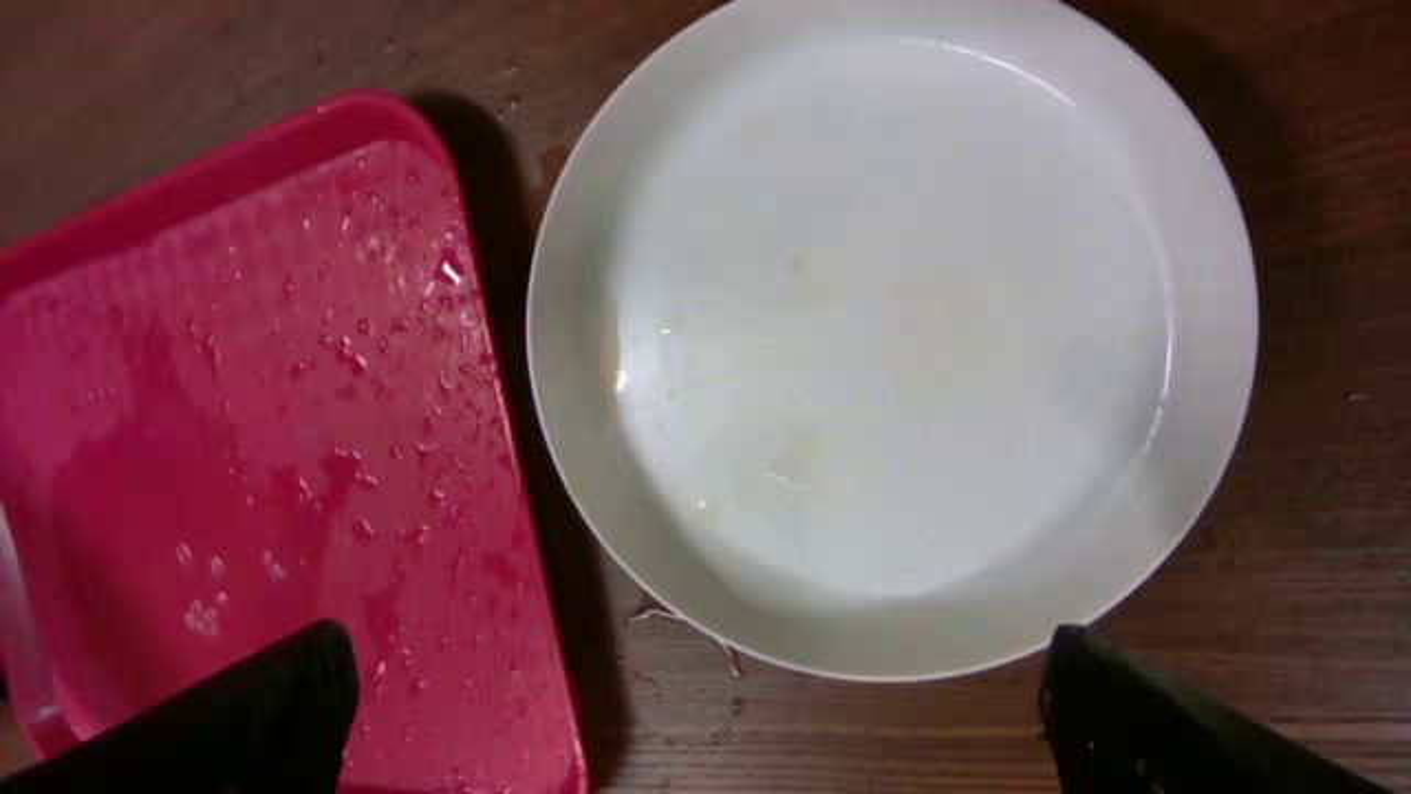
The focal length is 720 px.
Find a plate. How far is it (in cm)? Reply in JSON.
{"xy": [894, 309], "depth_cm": 20.5}
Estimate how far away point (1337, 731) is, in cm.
18.2
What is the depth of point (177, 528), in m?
0.352
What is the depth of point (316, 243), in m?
0.289
